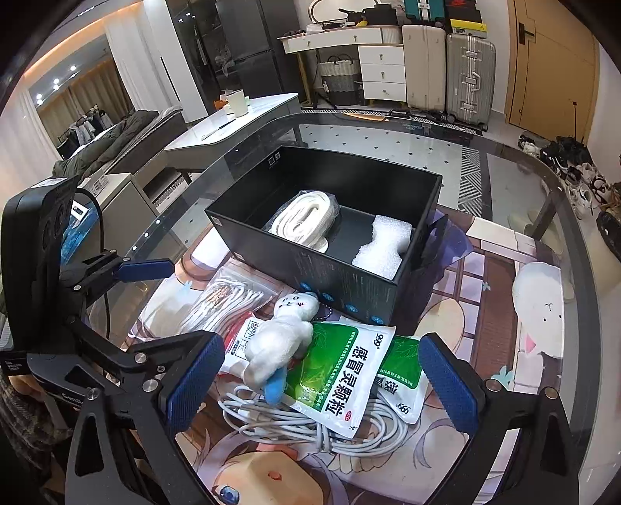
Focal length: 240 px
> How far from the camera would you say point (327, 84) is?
162.2 centimeters or so.
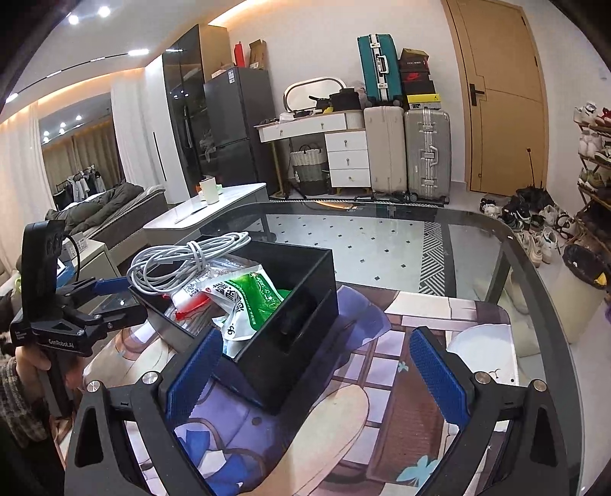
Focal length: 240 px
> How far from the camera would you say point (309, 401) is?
15.3 centimeters or so.
